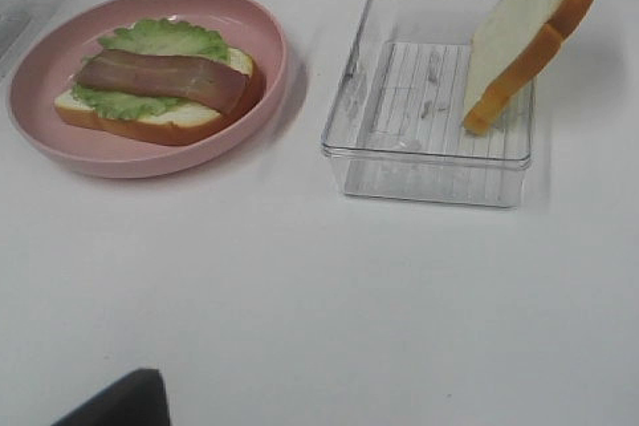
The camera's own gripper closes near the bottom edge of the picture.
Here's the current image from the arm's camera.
The distance separating the bacon at (x=208, y=82) from the fingertips is 15.9 in.
Moving straight along its axis, the tool tip reaches the level of the bread slice at (x=541, y=9) after 13.3 in.
To point right at the bread slice at (x=541, y=9), I need to shift 3.5 in to the right and 2.1 in up.
The lateral correction needed for the plate at (x=94, y=153) is to the left.
